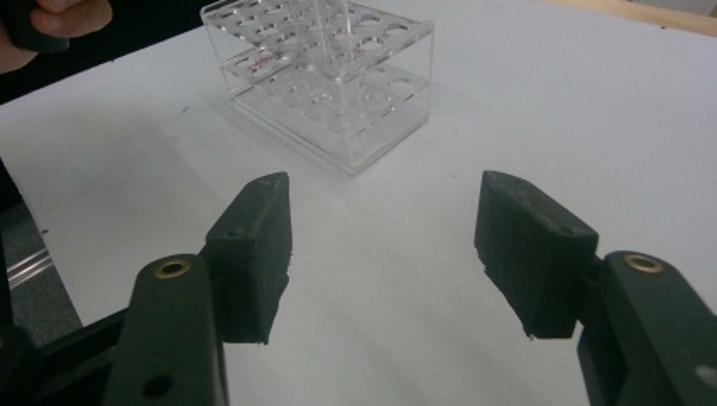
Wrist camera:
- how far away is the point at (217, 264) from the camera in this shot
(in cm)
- 7.4 cm
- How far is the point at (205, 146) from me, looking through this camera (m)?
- 0.281 m
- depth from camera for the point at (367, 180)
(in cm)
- 24.2 cm
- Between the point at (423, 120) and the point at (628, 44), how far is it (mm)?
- 214 mm
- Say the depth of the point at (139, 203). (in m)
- 0.246 m
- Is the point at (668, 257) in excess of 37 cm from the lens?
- No
